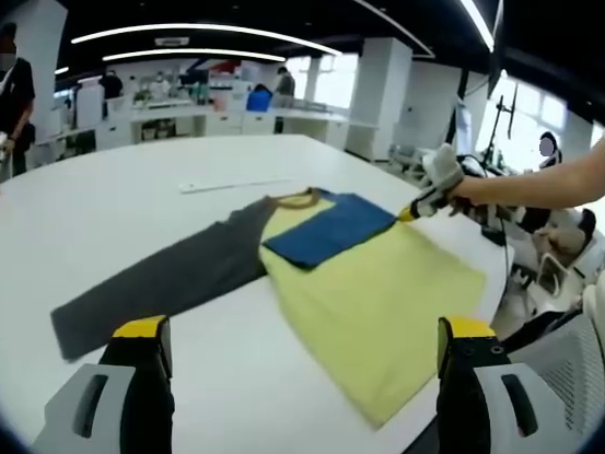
(1) How far off is the thin pale strip at column 223, row 185 from the white table at column 107, row 205? [centimetres] A rough figure will do.
Solution: 29cm.
(2) Quick one: depth of the thin pale strip at column 223, row 185? [centimetres] A rough figure will do.
Solution: 52cm.
(3) From the camera, how far is pixel column 430, row 271? [centimetres] A rough figure will do.
Solution: 36cm.
(4) Range to the white table at column 107, row 205? [centimetres] A rough figure will do.
Solution: 38cm.
(5) Okay, pixel column 398, row 252 versus pixel column 410, row 174: which one's closer to the camera?
Solution: Pixel column 398, row 252.
(6) How far does the camera sit from pixel column 148, row 96? [centimetres] A rough figure will do.
Solution: 381cm.
